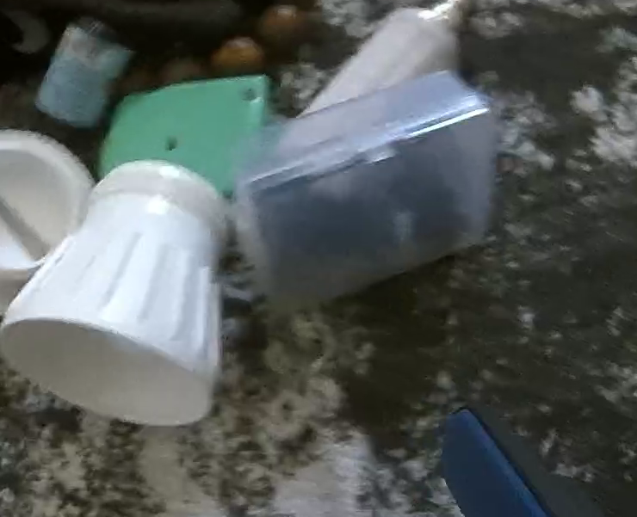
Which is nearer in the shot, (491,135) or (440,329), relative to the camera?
(491,135)

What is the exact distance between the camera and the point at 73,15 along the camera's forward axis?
20.5 cm

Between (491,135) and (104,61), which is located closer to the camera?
(491,135)

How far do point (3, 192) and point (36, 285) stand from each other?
0.06 metres

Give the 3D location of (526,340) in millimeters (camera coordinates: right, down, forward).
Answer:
(62, 24, 184)

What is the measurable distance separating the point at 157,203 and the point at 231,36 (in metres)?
0.08

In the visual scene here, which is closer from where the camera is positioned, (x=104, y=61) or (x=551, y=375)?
(x=551, y=375)

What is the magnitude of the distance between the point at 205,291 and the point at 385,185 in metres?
0.05

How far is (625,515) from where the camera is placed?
15.9cm

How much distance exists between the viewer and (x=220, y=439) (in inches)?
7.03

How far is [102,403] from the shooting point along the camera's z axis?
0.18m

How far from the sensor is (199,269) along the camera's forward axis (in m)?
0.17

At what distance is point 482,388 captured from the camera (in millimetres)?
180

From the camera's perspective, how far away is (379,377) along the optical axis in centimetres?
18.3

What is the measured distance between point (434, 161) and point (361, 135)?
0.067ft

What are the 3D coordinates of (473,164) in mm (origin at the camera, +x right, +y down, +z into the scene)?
(41, -24, 167)

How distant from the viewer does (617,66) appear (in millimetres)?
221

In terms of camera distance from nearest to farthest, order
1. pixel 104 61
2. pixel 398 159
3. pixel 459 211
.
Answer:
1. pixel 398 159
2. pixel 459 211
3. pixel 104 61

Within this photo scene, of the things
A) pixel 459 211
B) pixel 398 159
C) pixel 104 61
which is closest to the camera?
pixel 398 159

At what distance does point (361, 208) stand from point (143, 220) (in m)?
0.06

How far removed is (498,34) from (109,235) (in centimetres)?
16.5

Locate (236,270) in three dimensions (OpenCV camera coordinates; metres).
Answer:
(-0.026, 0.004, 0.202)

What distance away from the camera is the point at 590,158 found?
8.14 inches
